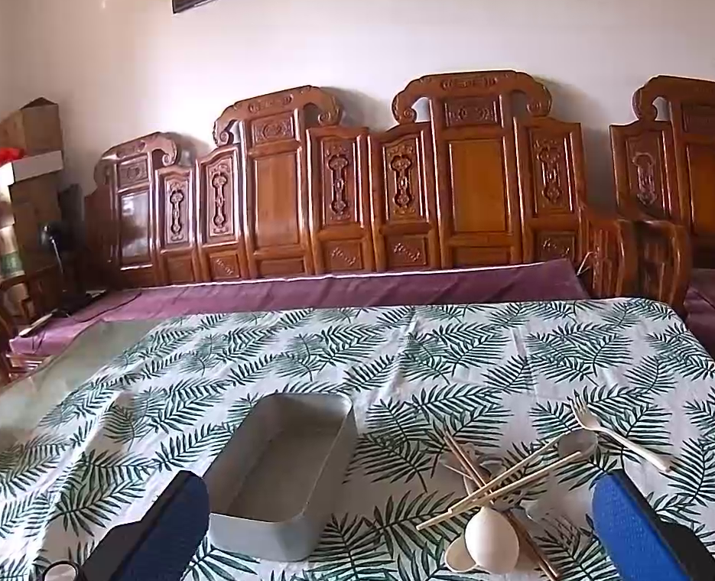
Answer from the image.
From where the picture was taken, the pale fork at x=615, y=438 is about 451 millimetres away.
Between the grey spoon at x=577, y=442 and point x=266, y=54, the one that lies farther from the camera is point x=266, y=54.
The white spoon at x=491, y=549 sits 324 millimetres from the camera.
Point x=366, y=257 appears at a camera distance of 1602 millimetres.
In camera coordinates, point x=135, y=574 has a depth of 73 millimetres.
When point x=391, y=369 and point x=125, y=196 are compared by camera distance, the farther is point x=125, y=196.
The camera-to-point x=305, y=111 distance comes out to 1602 millimetres.
